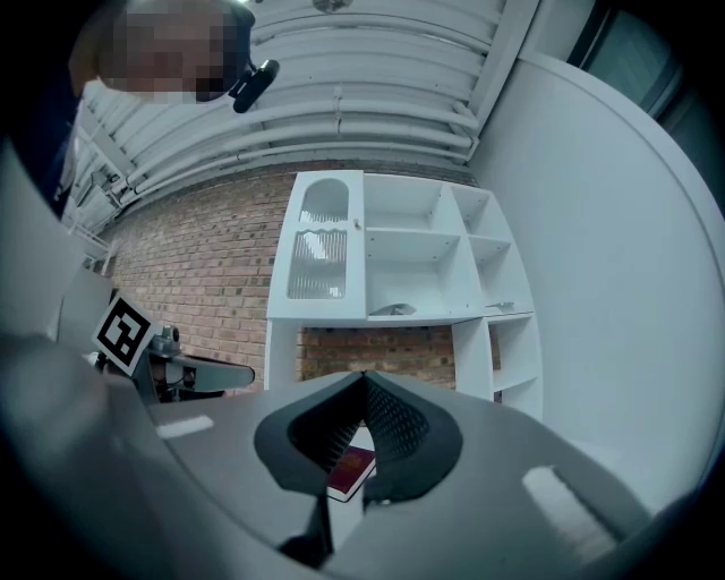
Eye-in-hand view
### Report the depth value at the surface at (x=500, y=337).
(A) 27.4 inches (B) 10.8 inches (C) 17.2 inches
A

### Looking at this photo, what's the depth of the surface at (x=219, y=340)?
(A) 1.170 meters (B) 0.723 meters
B

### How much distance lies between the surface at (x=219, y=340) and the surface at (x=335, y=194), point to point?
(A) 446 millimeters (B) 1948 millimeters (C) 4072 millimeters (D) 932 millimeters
D

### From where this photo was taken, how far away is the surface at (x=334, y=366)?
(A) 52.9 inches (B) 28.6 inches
B

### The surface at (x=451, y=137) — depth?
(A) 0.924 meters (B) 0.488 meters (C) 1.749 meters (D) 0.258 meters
A

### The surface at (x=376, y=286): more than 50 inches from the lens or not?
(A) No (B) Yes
A

